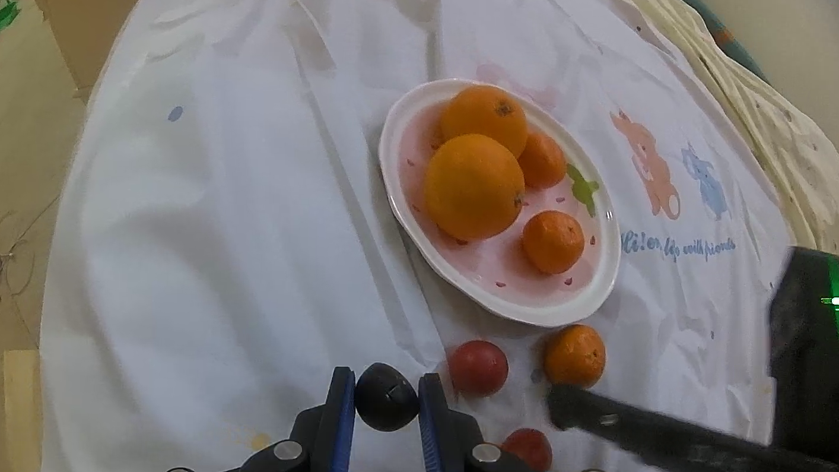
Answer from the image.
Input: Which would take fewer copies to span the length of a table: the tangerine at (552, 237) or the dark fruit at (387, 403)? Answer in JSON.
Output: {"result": "the tangerine"}
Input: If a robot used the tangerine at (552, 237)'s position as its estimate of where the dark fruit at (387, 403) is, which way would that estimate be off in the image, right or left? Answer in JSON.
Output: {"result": "right"}
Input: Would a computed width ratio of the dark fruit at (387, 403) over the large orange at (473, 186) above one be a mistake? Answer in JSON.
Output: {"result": "yes"}
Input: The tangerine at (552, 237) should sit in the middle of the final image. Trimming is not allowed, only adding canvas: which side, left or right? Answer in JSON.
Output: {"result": "right"}
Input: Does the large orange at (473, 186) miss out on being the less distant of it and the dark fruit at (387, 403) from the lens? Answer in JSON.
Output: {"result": "yes"}
